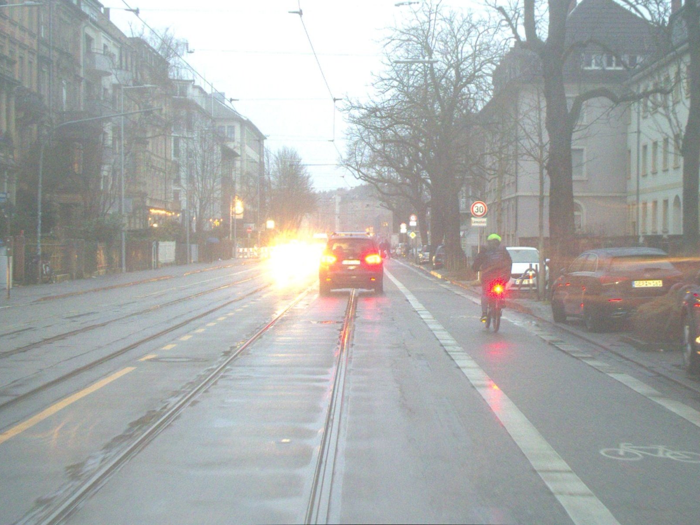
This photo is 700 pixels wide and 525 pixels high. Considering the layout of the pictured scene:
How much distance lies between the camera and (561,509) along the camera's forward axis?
29.4 ft

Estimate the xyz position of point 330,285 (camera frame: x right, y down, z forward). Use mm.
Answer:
(-546, 639, 42234)

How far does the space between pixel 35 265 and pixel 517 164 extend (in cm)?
1687

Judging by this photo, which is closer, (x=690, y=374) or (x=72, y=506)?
(x=72, y=506)

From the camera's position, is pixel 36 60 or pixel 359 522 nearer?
pixel 359 522

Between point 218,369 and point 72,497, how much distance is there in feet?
29.7

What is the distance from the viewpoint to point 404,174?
55926mm

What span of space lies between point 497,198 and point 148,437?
44732 millimetres

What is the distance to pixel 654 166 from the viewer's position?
7894cm

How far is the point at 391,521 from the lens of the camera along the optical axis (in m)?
8.42

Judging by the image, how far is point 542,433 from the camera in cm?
1233

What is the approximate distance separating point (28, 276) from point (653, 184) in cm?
3976

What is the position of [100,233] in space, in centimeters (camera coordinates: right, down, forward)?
(-1096, -127, 6607)

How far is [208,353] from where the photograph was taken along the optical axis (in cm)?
2049

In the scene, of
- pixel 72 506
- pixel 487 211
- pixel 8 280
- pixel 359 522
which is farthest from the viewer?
pixel 487 211

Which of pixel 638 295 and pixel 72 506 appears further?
pixel 638 295

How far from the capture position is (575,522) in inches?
332

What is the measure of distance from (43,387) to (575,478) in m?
7.17

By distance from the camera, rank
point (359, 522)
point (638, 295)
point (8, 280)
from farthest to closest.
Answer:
point (8, 280) → point (638, 295) → point (359, 522)

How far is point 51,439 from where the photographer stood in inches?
459

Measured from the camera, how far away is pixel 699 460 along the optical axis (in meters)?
11.4

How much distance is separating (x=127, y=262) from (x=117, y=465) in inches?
2304

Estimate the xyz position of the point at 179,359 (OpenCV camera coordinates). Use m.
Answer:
(-2.20, 1.25, 19.37)
